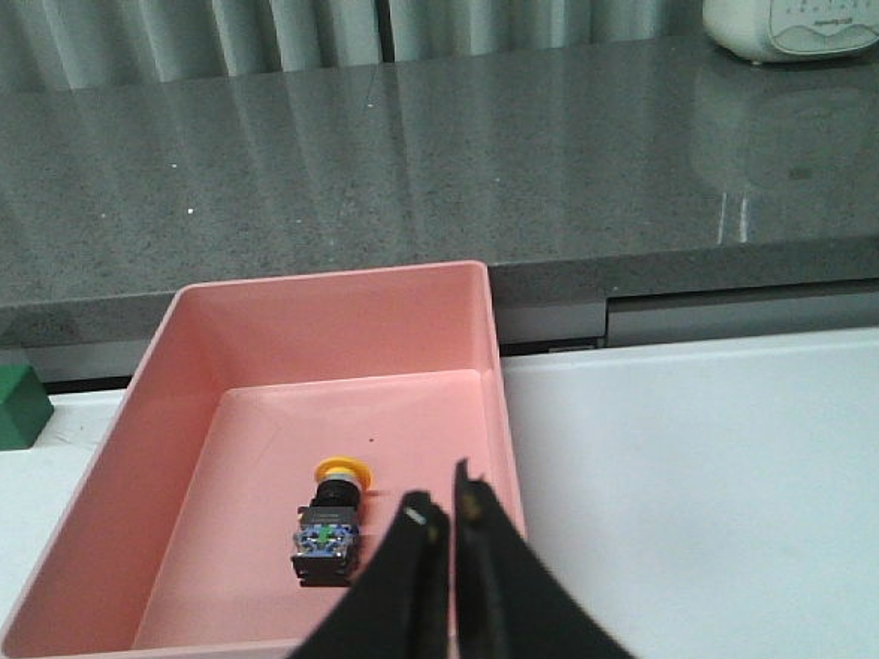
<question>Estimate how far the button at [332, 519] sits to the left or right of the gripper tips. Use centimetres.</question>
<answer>6.8 cm left, approximately.</answer>
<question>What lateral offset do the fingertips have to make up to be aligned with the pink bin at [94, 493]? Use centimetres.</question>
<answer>Looks like 19.3 cm left.</answer>
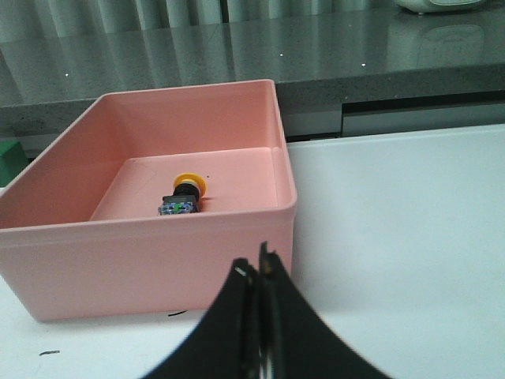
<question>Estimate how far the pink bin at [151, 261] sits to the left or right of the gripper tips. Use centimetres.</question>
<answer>7.8 cm left, approximately.</answer>
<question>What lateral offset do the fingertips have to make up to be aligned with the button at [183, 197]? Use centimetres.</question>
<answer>Looks like 7.6 cm left.</answer>
